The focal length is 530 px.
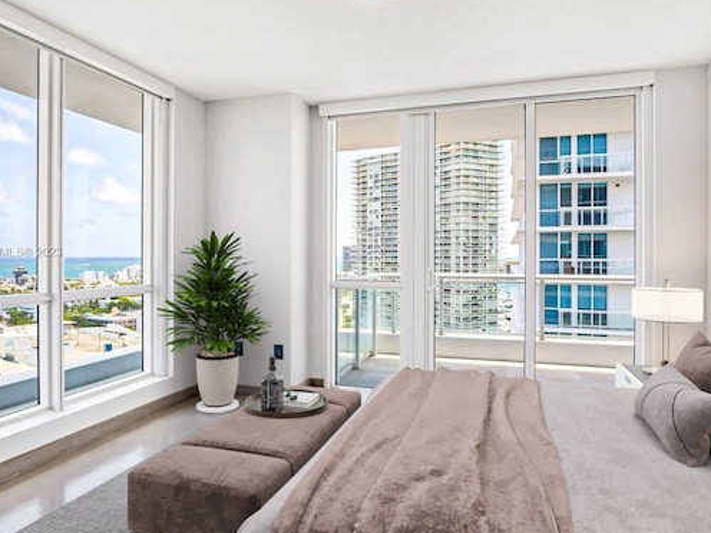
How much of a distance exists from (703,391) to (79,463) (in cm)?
324

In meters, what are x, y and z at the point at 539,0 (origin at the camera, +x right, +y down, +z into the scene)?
(1.00, -1.44, 2.84)

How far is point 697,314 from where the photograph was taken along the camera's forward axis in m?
3.25

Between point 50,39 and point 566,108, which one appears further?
point 566,108

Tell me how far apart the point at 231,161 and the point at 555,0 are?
2912mm

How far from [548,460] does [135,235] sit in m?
3.49

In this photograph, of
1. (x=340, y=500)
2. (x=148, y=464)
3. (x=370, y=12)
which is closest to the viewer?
(x=340, y=500)

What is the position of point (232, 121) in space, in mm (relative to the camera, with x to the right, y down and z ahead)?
(-1104, -1310, 4668)

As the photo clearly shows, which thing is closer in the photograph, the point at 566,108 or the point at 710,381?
the point at 710,381

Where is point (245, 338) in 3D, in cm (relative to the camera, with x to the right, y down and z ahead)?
(-90, 59, 432)

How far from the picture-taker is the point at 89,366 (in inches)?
147

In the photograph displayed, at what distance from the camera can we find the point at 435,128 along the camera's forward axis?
4621 mm

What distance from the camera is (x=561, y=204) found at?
4336 mm

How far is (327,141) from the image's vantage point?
4.88 metres

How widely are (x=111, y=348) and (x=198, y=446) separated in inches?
79.7

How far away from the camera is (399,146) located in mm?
4731

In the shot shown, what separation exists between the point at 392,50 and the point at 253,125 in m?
1.59

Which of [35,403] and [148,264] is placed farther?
[148,264]

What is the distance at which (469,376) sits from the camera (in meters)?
2.91

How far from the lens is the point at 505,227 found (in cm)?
449

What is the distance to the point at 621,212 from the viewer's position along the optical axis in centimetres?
423

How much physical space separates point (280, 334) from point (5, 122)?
2536 millimetres

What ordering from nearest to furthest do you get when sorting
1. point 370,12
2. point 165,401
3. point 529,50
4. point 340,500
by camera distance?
1. point 340,500
2. point 370,12
3. point 529,50
4. point 165,401
